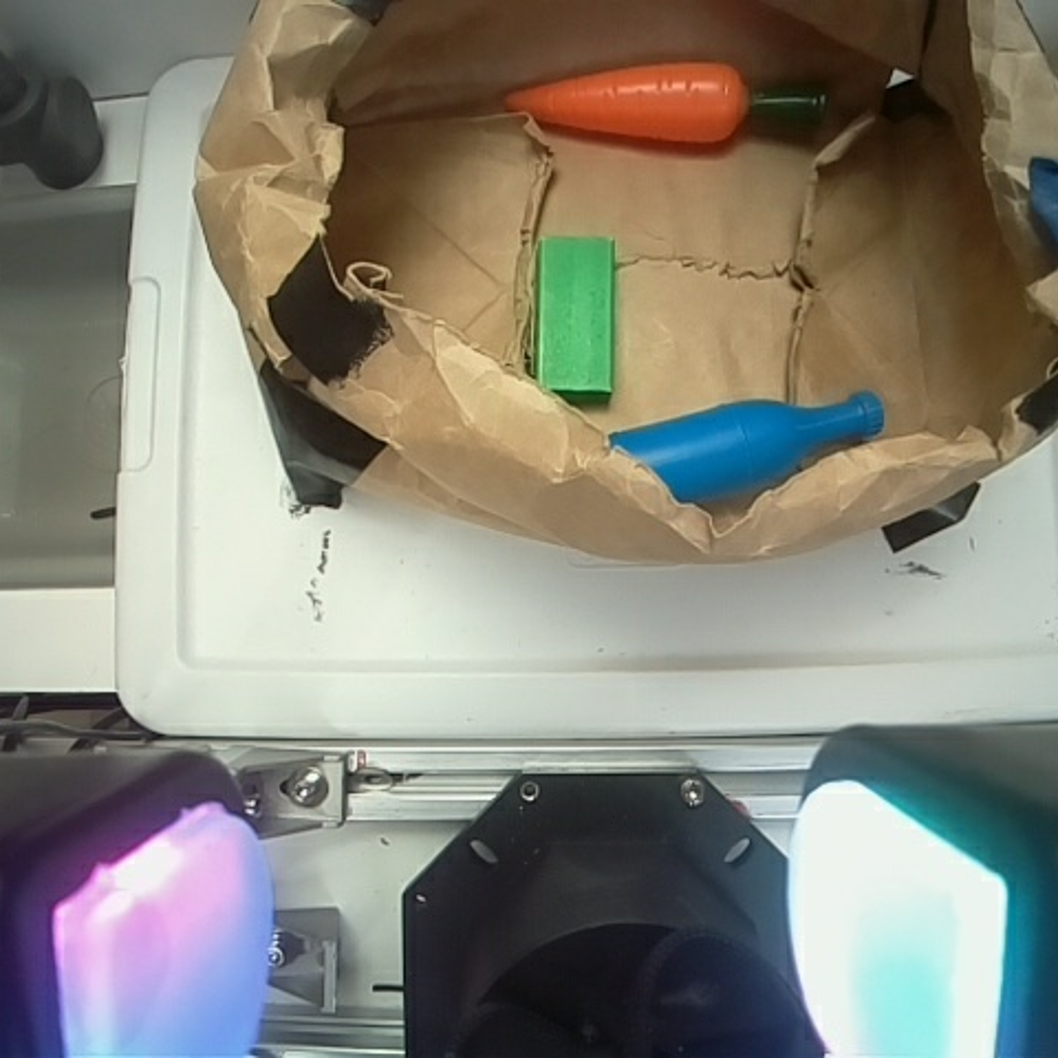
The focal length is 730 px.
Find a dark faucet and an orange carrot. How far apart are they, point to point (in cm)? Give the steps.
Dark faucet: at (27, 120), depth ≈ 28.9 cm
Orange carrot: at (675, 100), depth ≈ 28.0 cm
Offset across the image ≈ 27.1 cm
Depth offset = 28.9 - 28.0 = 0.9 cm
Distance = √(offset across the image² + depth offset²) = √(27.1² + 0.9²) = 27.1 cm
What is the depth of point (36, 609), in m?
0.296
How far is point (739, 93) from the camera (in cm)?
27.7
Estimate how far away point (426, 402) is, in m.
0.176
